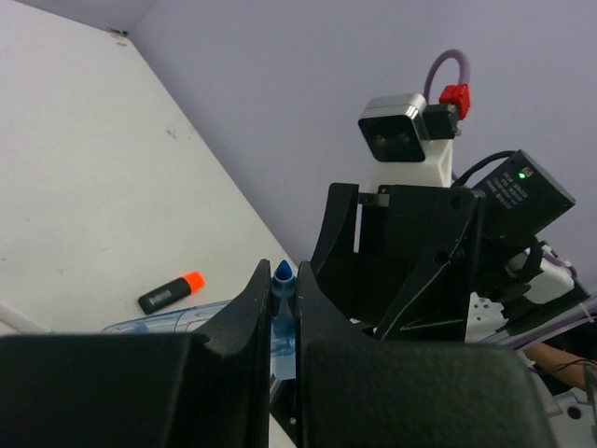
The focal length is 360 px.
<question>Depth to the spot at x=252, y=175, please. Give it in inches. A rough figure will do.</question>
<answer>About 33 in.</answer>
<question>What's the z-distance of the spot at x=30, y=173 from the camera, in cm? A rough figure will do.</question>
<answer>About 41 cm.</answer>
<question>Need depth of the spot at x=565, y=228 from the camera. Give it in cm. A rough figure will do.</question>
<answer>About 67 cm.</answer>
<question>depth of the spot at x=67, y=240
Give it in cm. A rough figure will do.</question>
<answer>About 40 cm.</answer>
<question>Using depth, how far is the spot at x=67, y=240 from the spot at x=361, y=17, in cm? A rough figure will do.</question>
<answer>About 64 cm.</answer>
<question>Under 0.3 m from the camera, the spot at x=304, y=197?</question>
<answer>No.</answer>
